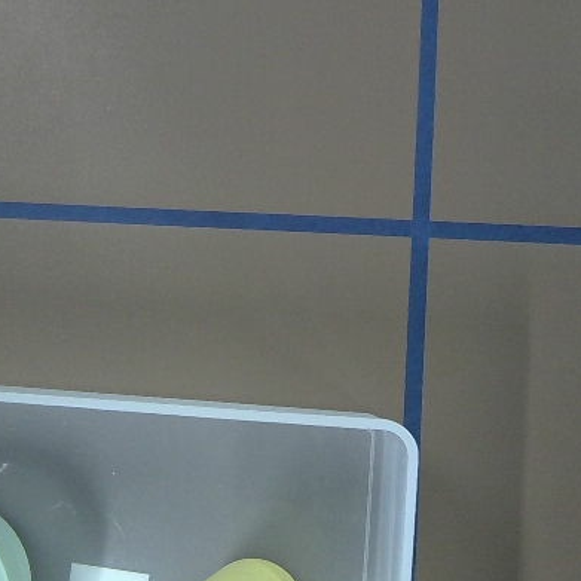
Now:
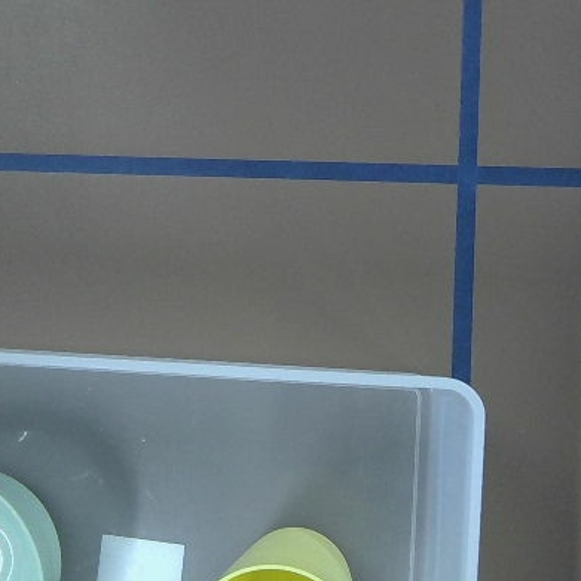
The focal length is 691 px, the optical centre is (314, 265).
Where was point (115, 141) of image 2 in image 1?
[96, 192]
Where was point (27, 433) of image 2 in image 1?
[5, 465]
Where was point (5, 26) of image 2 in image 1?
out of view
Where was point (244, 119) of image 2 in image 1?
[216, 174]
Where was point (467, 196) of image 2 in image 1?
[420, 249]
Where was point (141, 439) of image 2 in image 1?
[112, 472]
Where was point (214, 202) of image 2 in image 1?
[187, 250]
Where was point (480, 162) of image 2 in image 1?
[432, 217]
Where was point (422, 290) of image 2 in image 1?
[378, 335]
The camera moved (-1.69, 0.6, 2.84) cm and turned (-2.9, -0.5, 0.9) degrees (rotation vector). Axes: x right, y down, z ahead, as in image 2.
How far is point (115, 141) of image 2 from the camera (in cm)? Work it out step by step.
Same point in image 1: (96, 192)
Lens distortion: small
With the camera's turn undone = (96, 192) rotated by (2.9, 0.5, -0.9) degrees = (100, 160)
Disparity in y = 160 − 141 = 19 px
Pixels from centre = 160 − 265 = -105 px
Depth = (focal length × move down − pixels from centre × move ahead) / disparity = (691 × 0.6 − (-105) × 2.84) / 19 = (414.6 − (-298.2)) / 19 = 712.8 / 19 = 37.5 cm
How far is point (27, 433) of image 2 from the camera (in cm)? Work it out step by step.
Same point in image 1: (5, 465)
Lens distortion: small
With the camera's turn undone = (5, 465) rotated by (2.9, 0.5, -0.9) degrees = (19, 432)
Disparity in x = 19 − 27 = -8 px, too small to triangulate
Depth by eye ≈ 37.3 cm
